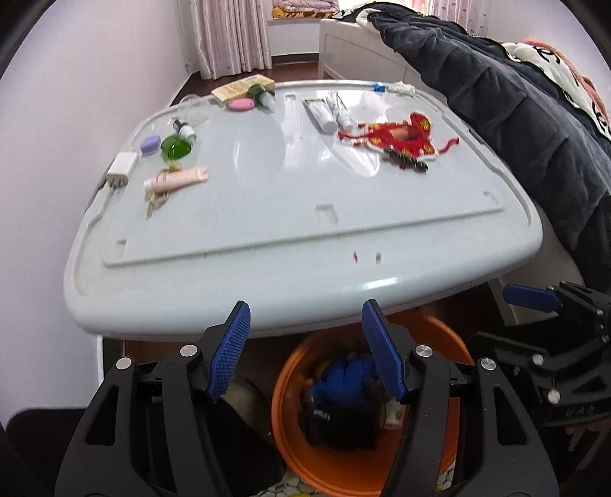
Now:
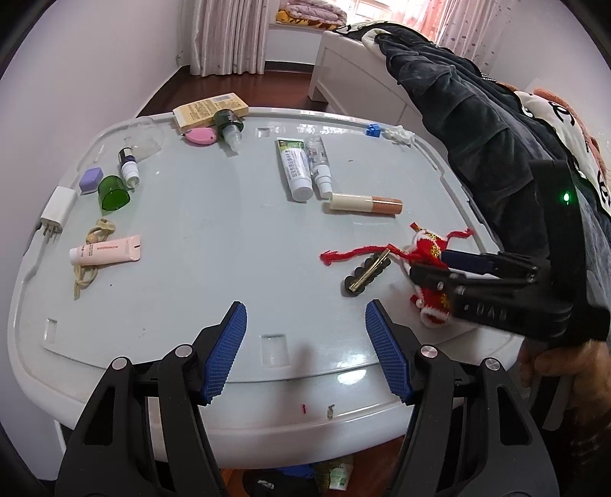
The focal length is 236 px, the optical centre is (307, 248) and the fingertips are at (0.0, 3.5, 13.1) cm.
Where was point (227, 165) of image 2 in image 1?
[267, 119]
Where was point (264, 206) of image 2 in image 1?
[302, 138]
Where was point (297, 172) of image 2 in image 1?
[323, 114]
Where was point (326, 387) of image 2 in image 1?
[371, 241]
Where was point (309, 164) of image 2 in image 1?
[331, 110]
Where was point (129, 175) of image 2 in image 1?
[187, 134]
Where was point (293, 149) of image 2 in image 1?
[317, 103]
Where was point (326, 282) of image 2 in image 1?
[356, 174]
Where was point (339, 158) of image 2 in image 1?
[354, 106]
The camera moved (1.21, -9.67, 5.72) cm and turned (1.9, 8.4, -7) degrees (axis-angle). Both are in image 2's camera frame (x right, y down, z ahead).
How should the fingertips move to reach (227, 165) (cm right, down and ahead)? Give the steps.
Match in image 1: (267, 119)
Lens distortion: too large to triangulate
Estimated depth ≈ 25.8 cm
Right of the camera ≈ -9.6 cm
Down from the camera ≈ -10.0 cm
Offset = (right, down, depth) - fingertips = (-9.6, -10.0, 25.8) - (0.0, 3.5, 13.1) = (-9.6, -13.5, 12.7) cm
Is that point where the fingertips would close? no
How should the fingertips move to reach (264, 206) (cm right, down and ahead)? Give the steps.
Match in image 1: (302, 138)
Lens distortion: too large to triangulate
Estimated depth ≈ 23.4 cm
Right of the camera ≈ -4.4 cm
Down from the camera ≈ -4.3 cm
Offset = (right, down, depth) - fingertips = (-4.4, -4.3, 23.4) - (0.0, 3.5, 13.1) = (-4.4, -7.8, 10.3) cm
Is that point where the fingertips would close? no
